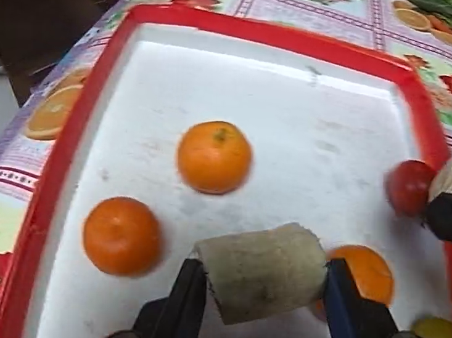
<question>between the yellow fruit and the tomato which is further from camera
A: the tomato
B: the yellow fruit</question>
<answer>A: the tomato</answer>
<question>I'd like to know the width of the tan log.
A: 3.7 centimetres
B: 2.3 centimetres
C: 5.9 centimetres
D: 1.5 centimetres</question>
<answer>A: 3.7 centimetres</answer>
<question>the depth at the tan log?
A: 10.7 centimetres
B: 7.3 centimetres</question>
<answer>A: 10.7 centimetres</answer>
